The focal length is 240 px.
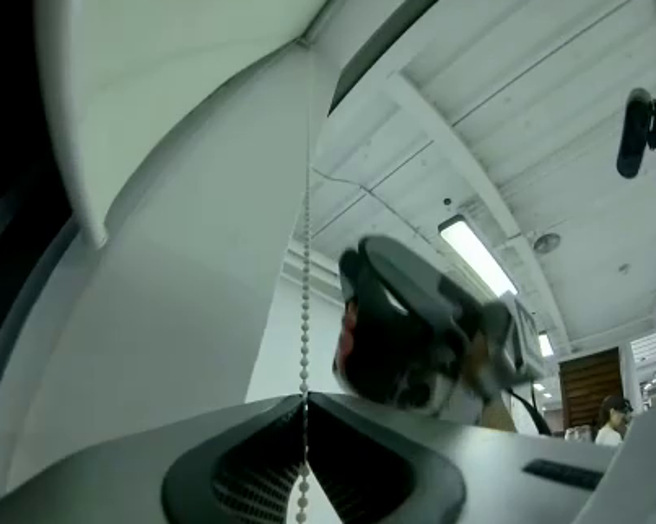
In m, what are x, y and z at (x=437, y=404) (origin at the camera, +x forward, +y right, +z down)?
(0.129, 0.067, 0.085)

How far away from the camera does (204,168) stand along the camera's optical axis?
1.037 feet

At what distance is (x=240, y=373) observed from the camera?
0.23 m

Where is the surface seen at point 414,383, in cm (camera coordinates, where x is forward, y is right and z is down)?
(15.6, 6.1, 8.3)

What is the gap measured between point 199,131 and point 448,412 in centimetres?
45.6

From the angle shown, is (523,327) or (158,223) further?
(158,223)

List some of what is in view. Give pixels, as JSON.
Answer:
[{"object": "chain", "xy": [303, 350]}]

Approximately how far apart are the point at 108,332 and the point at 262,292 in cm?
17.3

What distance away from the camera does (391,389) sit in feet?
0.52

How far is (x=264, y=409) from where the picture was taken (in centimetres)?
8.4

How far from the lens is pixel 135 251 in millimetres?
218

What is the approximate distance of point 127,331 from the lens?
0.608ft

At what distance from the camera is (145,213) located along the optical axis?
238 mm

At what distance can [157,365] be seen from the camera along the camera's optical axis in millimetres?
190

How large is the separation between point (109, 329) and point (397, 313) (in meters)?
0.26

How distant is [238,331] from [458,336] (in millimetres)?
212

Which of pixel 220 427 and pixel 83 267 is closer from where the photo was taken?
pixel 220 427

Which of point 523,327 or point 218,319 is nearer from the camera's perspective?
point 523,327
